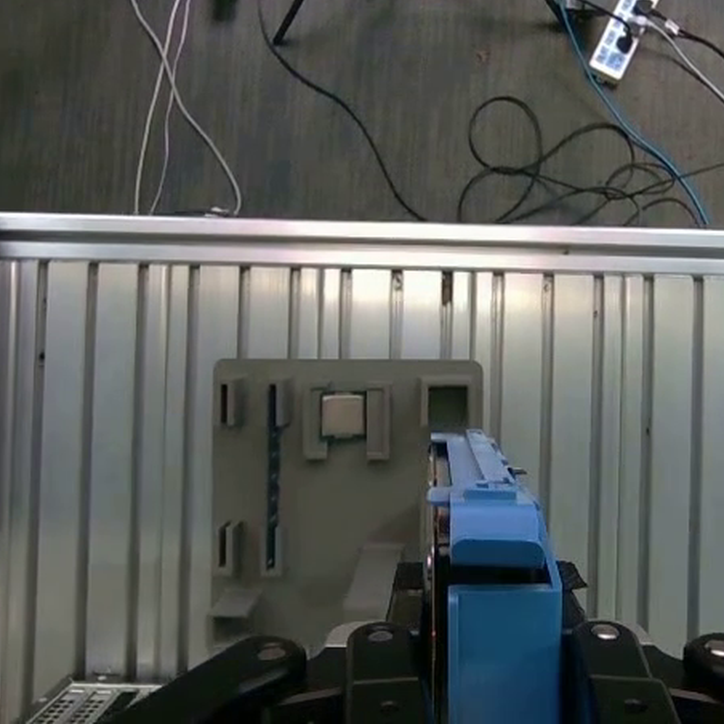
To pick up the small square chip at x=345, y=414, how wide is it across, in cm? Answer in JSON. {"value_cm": 3.2}
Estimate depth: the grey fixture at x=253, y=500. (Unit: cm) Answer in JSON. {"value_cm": 48.5}
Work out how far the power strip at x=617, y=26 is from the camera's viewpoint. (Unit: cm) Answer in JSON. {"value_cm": 134.1}
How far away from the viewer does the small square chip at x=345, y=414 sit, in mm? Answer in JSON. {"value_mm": 481}
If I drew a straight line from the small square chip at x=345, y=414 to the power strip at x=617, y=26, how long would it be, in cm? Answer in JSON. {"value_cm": 121.5}
